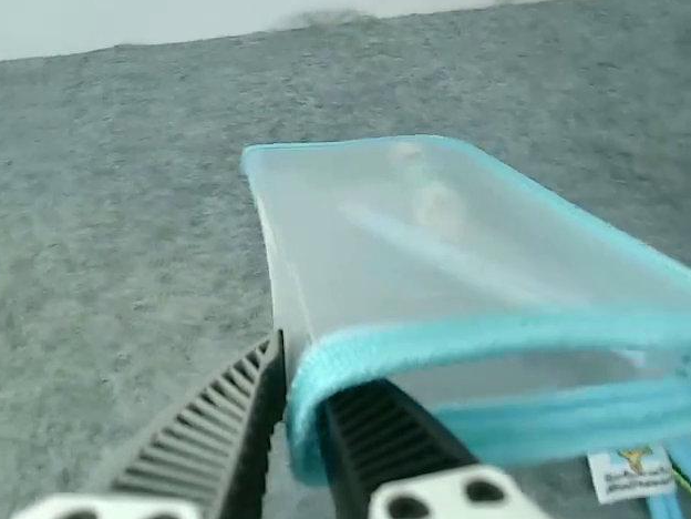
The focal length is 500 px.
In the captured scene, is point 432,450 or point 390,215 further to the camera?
point 390,215

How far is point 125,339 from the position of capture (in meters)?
0.22

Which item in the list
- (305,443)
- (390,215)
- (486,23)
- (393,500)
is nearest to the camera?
(393,500)

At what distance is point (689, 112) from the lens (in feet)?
0.97

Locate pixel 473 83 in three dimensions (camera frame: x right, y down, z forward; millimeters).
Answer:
(81, -111, 317)

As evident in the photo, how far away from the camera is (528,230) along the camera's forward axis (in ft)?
0.73

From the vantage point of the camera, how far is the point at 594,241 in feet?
0.72

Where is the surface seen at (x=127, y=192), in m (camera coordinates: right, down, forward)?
(-0.117, -0.036, 0.270)

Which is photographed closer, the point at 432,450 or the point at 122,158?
the point at 432,450

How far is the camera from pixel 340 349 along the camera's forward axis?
107 mm

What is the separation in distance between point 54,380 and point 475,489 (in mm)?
194

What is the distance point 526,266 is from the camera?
0.21 m

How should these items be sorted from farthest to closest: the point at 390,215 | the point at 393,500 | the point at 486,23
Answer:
the point at 486,23 > the point at 390,215 > the point at 393,500

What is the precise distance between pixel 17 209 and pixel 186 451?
0.789 ft

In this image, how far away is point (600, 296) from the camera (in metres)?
0.20

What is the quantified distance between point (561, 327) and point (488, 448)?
0.04m

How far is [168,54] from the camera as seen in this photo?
347mm

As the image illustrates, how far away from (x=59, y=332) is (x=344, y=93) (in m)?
0.21

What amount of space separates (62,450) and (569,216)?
0.23 m

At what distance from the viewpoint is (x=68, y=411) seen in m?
0.20

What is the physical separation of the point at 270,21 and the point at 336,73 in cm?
7.5

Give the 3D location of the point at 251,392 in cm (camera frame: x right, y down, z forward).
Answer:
(-1.9, 2.7, 10.2)
